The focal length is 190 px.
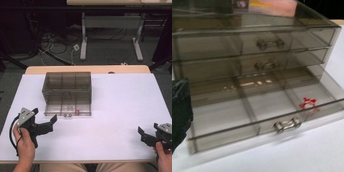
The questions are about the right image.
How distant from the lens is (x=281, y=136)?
0.766ft

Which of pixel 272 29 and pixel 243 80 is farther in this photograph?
pixel 243 80

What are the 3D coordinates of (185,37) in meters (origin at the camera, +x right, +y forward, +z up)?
(-0.075, 0.197, 0.051)

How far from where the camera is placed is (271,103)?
275 mm

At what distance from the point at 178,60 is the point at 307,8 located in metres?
0.23

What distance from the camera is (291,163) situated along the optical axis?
0.679 ft

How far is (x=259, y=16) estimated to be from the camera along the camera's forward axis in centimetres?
29.9

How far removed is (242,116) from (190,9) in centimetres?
16.9

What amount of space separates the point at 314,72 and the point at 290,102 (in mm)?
88

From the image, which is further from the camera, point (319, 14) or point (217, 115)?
point (319, 14)

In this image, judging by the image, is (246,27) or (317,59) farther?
(317,59)

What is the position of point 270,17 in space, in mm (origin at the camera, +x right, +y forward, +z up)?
(22, 303, 113)

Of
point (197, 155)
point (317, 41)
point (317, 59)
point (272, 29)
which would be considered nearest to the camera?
point (197, 155)

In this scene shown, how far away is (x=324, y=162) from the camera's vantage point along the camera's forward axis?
0.698ft

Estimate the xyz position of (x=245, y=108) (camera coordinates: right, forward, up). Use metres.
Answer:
(-0.017, 0.261, -0.031)

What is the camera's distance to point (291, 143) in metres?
0.23

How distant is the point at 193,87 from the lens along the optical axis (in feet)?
0.81

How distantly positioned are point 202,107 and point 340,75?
26.2cm

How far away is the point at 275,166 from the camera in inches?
7.98

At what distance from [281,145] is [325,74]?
14.9cm

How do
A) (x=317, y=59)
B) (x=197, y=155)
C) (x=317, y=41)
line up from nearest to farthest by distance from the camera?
1. (x=197, y=155)
2. (x=317, y=41)
3. (x=317, y=59)

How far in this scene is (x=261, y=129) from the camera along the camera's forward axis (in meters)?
0.23

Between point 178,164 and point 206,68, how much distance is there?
4.31 inches
